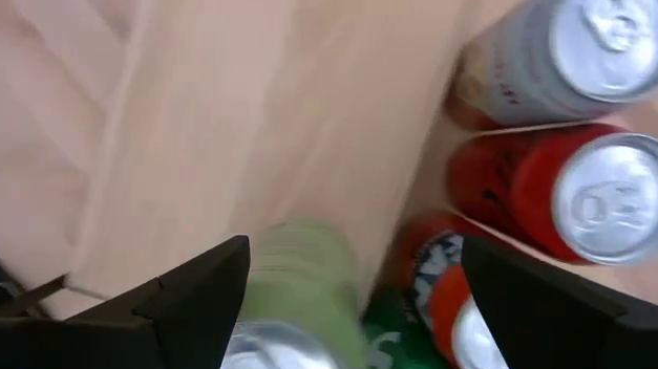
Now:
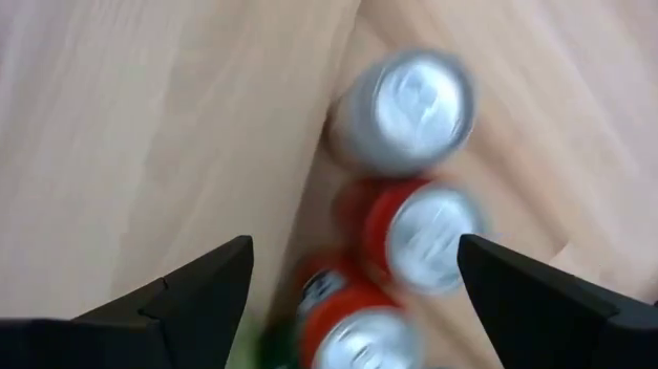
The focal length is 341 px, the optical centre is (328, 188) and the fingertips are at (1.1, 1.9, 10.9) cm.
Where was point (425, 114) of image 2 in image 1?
[627, 39]
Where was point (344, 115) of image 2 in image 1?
[494, 57]
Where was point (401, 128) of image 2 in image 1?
[586, 61]
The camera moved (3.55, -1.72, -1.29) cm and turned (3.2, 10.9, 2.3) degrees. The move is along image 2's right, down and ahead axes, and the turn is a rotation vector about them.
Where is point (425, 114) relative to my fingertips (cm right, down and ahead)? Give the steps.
In image 1: (627, 39)
Lens distortion: small
Without the rotation = (627, 39) rotated by (-3.2, -10.9, -2.3) degrees = (518, 69)
Disparity in x = 518 − 425 = 93 px
Pixels from centre = 518 − 328 = 190 px
Depth = (focal length × move right − pixels from centre × move ahead) / disparity = (341 × 3.55 − 190 × (-1.29)) / 93 = (1210.55 − (-245.1)) / 93 = 1455.65 / 93 = 15.7 cm
Right of the camera = (x − centre x) × depth / focal length = (425 − 328) × 15.7 / 341 = 4.5 cm
Down from the camera = (y − centre y) × depth / focal length = (114 − 188) × 15.7 / 341 = -3.4 cm
From the fingertips = (right, down, depth) − fingertips = (4.5, -3.4, 15.7) − (1.1, 1.9, 10.9) = (3.4, -5.3, 4.8) cm
Would closing now pinch that exact spot? no
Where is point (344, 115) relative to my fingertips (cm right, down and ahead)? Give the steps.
In image 1: (494, 57)
Lens distortion: small
Without the rotation = (494, 57) rotated by (-3.2, -10.9, -2.3) degrees = (413, 82)
Disparity in x = 413 − 344 = 69 px
Pixels from centre = 413 − 328 = 85 px
Depth = (focal length × move right − pixels from centre × move ahead) / disparity = (341 × 3.55 − 85 × (-1.29)) / 69 = (1210.55 − (-109.65)) / 69 = 1320.2 / 69 = 19.1 cm
Right of the camera = (x − centre x) × depth / focal length = (344 − 328) × 19.1 / 341 = 0.9 cm
Down from the camera = (y − centre y) × depth / focal length = (115 − 188) × 19.1 / 341 = -4.1 cm
From the fingertips = (right, down, depth) − fingertips = (0.9, -4.1, 19.1) − (1.1, 1.9, 10.9) = (-0.2, -6.0, 8.2) cm
Would closing now pinch that exact spot? no
